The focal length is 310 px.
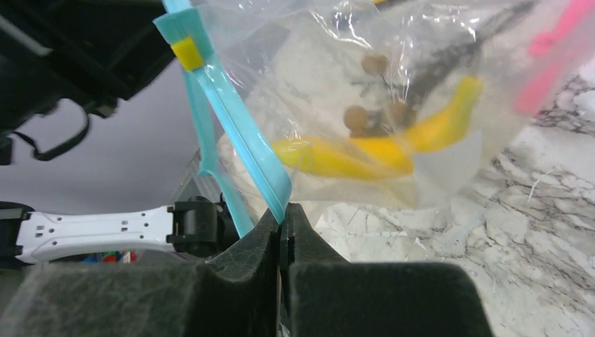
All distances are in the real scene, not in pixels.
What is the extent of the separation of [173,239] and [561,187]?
1.577ft

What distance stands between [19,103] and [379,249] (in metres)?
0.38

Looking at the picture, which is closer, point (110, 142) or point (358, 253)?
point (358, 253)

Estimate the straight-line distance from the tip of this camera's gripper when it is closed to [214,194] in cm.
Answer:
55.0

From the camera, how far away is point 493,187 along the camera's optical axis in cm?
33.8

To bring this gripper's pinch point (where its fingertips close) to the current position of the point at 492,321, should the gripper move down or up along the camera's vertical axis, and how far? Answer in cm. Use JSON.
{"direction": "down", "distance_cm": 13.7}

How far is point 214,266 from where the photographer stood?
0.07m

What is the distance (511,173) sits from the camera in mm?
331

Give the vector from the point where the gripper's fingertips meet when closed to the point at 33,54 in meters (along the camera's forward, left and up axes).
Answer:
(0.017, 0.141, 0.083)

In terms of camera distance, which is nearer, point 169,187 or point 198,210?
point 198,210

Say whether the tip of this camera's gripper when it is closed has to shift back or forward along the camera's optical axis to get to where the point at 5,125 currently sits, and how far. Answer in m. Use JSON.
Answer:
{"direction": "forward", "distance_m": 0.047}

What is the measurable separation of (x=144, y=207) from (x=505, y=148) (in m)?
0.77

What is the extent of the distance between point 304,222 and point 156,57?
0.554 ft

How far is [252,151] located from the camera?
0.392ft

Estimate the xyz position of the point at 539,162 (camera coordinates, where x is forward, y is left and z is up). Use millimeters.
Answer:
(317, -253, 8)

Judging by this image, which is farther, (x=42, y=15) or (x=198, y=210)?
(x=198, y=210)

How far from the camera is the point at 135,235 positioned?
441 millimetres

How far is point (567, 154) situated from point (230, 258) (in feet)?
1.21

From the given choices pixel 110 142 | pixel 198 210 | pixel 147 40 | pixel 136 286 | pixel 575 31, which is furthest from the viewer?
pixel 110 142

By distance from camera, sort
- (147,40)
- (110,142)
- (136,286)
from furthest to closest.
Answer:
(110,142) > (147,40) > (136,286)

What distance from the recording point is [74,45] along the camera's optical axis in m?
0.17

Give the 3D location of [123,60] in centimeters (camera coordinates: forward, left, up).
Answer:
(19.8, 11.6, 7.3)

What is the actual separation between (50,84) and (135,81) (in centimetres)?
4.6

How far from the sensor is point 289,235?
0.10 meters

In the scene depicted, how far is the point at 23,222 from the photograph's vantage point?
41.3 centimetres

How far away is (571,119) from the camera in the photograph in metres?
0.31

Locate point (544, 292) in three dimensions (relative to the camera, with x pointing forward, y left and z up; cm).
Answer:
(29.0, -23.6, -11.7)
